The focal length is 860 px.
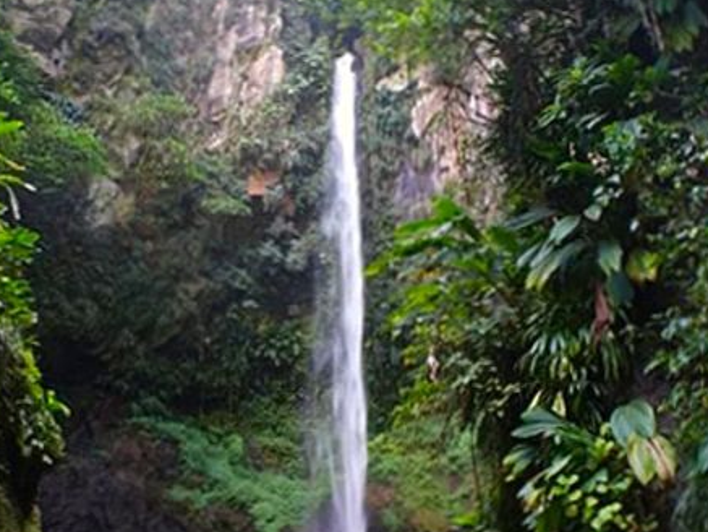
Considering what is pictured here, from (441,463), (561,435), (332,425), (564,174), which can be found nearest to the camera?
(561,435)

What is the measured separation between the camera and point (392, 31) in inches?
258

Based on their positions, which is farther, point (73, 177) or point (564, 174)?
point (73, 177)

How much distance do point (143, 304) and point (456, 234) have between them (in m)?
6.32

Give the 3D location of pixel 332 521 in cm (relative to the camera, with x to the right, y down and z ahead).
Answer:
(-25, 307, 1030)

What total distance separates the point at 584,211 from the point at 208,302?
7545mm

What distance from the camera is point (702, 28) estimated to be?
524 cm

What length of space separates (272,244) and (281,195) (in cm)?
74

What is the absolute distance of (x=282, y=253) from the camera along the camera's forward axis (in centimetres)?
1236

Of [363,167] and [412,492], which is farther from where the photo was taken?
[363,167]

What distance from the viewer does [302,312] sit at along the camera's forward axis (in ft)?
41.0

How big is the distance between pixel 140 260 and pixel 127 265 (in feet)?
0.60

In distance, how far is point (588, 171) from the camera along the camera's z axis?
202 inches

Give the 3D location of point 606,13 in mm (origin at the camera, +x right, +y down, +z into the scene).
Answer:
(1704, -1698, 5757)

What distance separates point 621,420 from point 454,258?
1.69 m

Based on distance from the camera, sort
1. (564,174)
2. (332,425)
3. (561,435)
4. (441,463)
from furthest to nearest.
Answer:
(332,425), (441,463), (564,174), (561,435)

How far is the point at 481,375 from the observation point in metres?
5.32

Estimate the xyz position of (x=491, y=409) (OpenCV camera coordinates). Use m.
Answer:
(0.85, 0.88, 5.24)

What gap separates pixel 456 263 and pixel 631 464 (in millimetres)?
1771

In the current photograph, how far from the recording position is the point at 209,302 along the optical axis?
39.1 ft

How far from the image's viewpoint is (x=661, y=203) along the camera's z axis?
179 inches

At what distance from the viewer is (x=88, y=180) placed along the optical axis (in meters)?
10.8

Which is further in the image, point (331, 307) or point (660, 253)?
point (331, 307)
